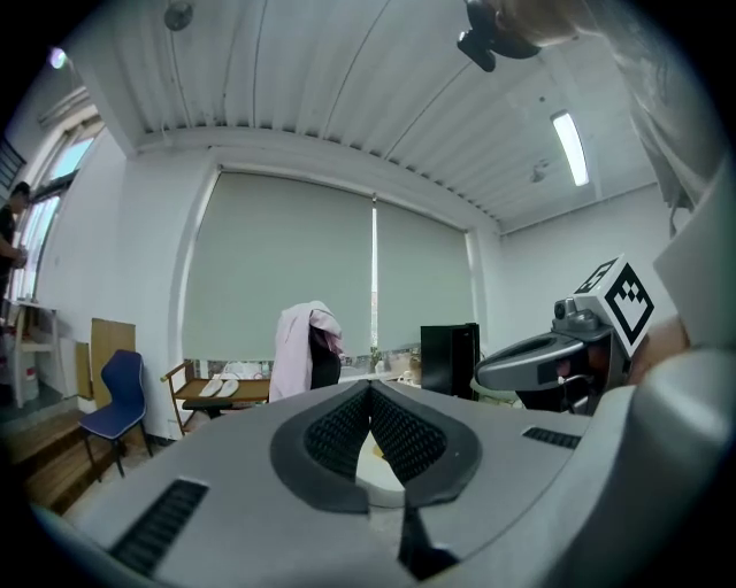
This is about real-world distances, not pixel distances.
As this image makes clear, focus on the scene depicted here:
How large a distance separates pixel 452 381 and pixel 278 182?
259.2cm

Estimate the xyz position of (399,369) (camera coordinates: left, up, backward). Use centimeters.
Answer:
(-36.0, -85.6, -190.9)

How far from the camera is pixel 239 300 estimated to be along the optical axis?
127.7cm

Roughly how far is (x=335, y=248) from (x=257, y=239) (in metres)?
0.753

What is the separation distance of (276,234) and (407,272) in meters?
1.488

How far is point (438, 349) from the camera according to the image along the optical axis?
152.2cm

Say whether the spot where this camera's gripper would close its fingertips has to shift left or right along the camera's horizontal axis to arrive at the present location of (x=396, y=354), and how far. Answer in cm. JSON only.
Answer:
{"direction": "right", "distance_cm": 30.6}

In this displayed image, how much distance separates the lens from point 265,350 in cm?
132.1

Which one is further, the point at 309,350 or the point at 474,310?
the point at 474,310

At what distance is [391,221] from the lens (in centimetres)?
206.8

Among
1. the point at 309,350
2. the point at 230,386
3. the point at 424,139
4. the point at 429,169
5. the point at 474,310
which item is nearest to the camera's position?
the point at 309,350

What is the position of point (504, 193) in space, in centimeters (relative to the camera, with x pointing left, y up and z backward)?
(-212.1, 160.3, -207.8)

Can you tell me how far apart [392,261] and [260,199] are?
1564 mm

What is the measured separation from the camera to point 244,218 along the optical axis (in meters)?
1.349

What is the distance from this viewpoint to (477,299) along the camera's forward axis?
255.3 centimetres

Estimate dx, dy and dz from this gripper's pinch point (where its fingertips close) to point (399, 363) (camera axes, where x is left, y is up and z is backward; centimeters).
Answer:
(-35.0, -73.3, -180.4)

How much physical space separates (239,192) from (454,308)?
9.800ft

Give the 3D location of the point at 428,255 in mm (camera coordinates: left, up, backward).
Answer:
(-814, 547, -2264)

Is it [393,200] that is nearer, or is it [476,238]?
[393,200]

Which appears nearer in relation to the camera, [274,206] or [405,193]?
[274,206]

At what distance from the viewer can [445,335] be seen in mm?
1474

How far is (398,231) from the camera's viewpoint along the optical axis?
2.094 metres

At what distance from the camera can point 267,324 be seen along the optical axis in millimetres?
1359

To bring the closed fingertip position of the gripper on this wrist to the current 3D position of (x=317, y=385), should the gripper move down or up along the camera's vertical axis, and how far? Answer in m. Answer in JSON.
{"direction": "down", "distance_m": 0.272}

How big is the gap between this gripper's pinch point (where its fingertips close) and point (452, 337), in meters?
1.524

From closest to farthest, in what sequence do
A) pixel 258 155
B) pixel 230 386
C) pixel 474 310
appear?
1. pixel 230 386
2. pixel 258 155
3. pixel 474 310

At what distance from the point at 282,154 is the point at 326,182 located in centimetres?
54.6
